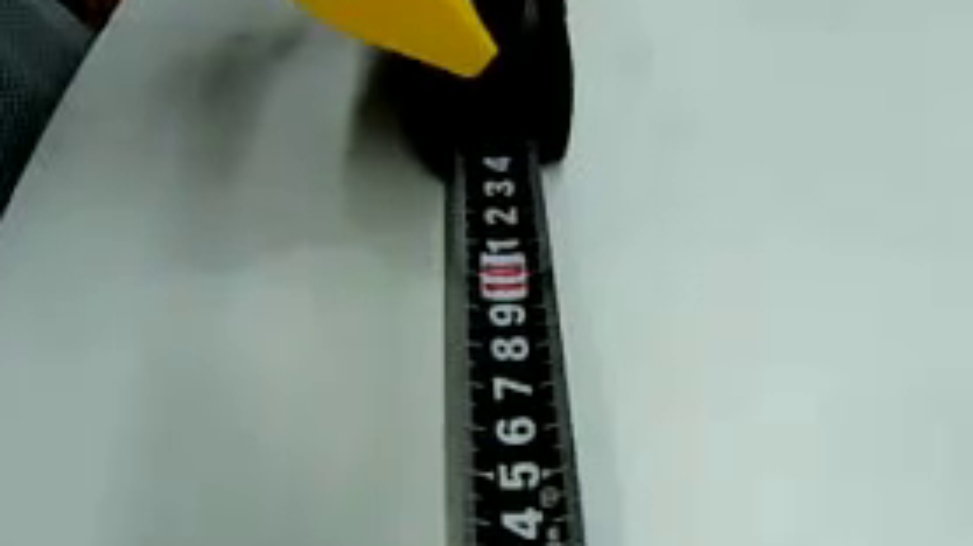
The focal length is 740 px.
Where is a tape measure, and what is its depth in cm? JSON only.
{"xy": [519, 537], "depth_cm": 12.9}
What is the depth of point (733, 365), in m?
0.166
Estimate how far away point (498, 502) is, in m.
0.134
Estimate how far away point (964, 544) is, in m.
0.138
